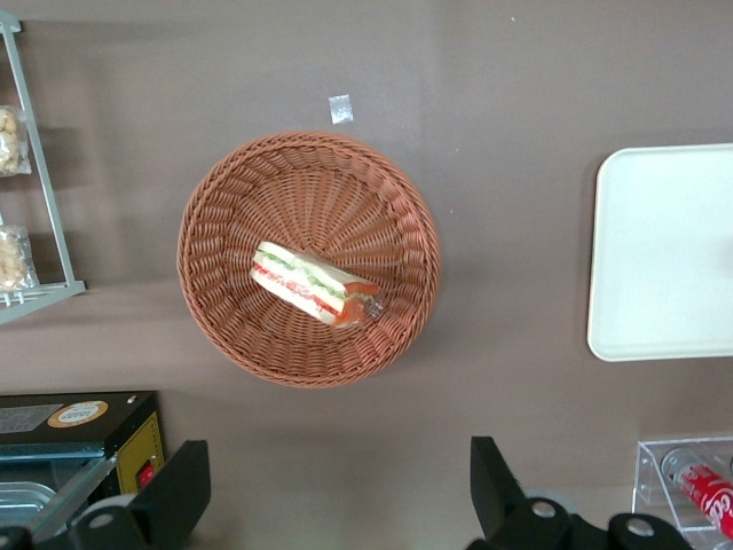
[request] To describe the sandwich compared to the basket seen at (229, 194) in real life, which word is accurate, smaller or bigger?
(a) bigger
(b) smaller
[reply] b
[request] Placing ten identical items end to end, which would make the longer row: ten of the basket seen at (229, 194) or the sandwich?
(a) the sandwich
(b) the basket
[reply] b
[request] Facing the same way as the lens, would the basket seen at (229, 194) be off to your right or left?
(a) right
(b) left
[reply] b
